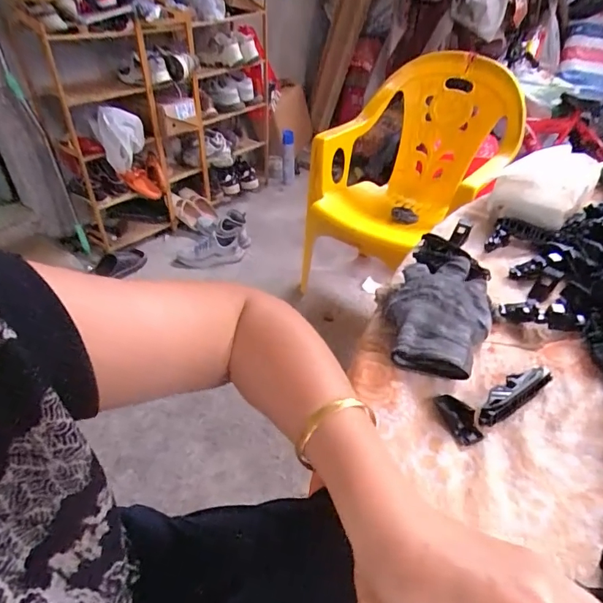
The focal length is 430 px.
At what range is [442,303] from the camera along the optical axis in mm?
389

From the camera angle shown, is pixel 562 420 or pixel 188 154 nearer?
pixel 562 420

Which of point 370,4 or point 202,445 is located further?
point 370,4

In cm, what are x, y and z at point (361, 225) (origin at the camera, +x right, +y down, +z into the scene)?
(20.0, -25.5, 144.3)

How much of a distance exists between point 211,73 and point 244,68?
0.486 ft

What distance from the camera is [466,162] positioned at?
1508 mm

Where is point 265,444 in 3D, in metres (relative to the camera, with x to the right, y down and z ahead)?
(-0.094, 0.376, 1.135)

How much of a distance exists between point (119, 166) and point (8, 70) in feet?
1.336

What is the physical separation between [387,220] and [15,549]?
135.9 cm

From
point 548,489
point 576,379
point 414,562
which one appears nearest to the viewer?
point 414,562

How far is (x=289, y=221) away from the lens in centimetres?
195.9

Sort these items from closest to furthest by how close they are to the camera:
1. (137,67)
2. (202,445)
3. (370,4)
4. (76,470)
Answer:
(76,470) → (202,445) → (137,67) → (370,4)

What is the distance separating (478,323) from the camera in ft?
1.247

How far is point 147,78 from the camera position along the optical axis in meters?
1.455

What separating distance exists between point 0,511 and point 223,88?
1.860 metres

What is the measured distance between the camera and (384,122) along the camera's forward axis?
7.271ft

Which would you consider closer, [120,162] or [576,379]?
[576,379]

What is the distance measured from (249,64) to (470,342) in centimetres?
176.0

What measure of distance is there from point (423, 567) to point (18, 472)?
203mm

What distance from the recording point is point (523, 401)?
1.105ft

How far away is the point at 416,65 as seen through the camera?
157.3 cm

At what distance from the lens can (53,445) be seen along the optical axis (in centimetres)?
21.8

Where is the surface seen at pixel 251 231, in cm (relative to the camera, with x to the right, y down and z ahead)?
(-23.0, -32.3, 199.0)
